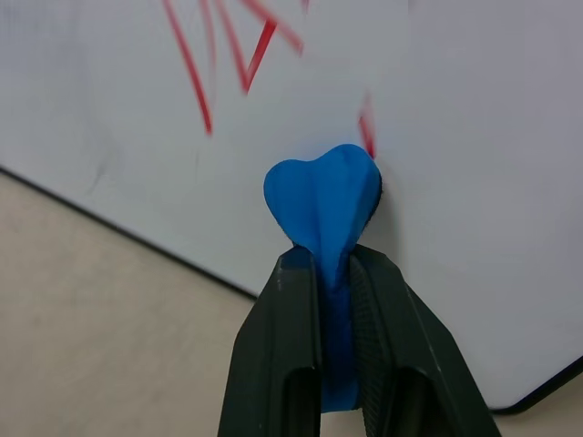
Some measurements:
Query: Is the spot at pixel (188,118) more in the foreground than the spot at pixel (342,46)?
Result: no
Query: Please report the distance between the lens and the eraser near (323,206). Roughly is fine. Reply in plain English.
Result: Looks like 4 inches.
Query: How far back from the lens is the drawings near (241,75)? Roughly is fine. Reply in plain English.
Result: The camera is 4 inches from the drawings near (241,75).
Query: Which object lies further away from the lens, the spot at pixel (251,350) or the spot at pixel (459,248)? Reply in plain English.
Result: The spot at pixel (459,248).
Query: How far off is the spot at pixel (482,137) from whoever took this picture? Roughly is fine. Reply in plain English.
Result: 4 inches.
Query: Depth reading at the spot at pixel (178,190)? Roughly is fine. Reply in plain English.
Result: Roughly 5 inches.
